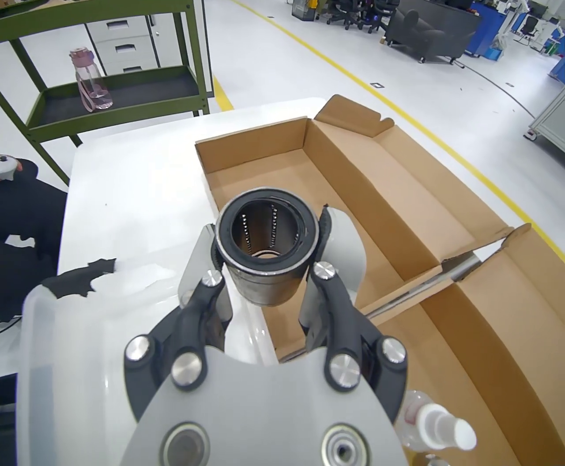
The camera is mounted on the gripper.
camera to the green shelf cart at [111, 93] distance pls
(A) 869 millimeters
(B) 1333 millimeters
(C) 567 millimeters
A
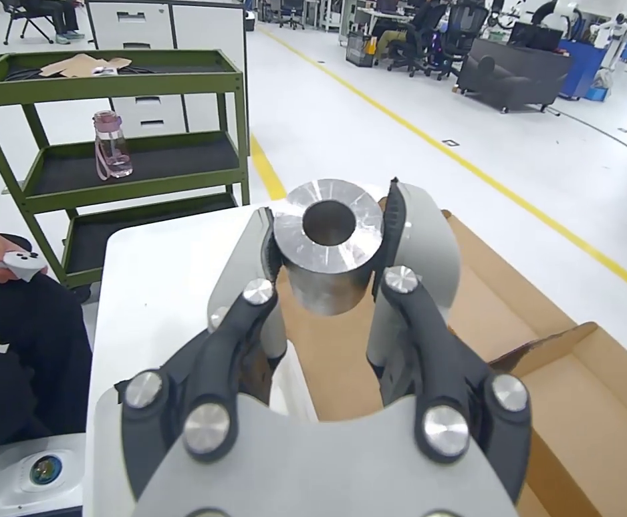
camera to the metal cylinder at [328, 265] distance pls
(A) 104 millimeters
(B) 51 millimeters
A
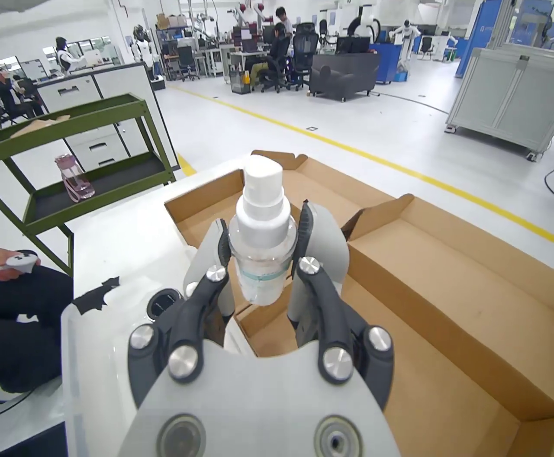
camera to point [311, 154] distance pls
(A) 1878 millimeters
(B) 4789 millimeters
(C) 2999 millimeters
A
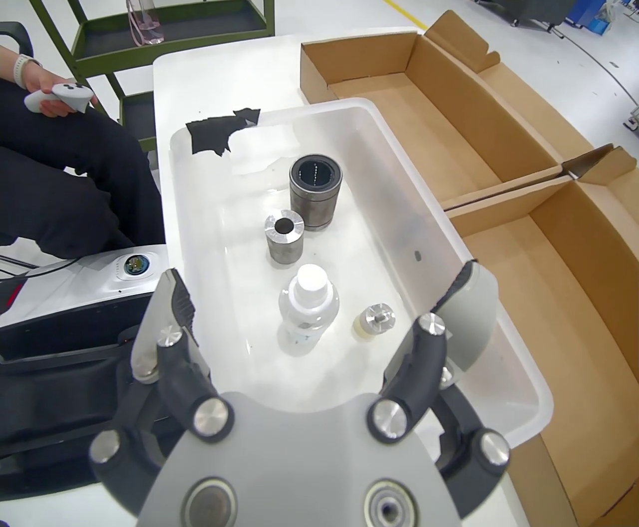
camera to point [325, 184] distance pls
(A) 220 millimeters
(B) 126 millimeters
A
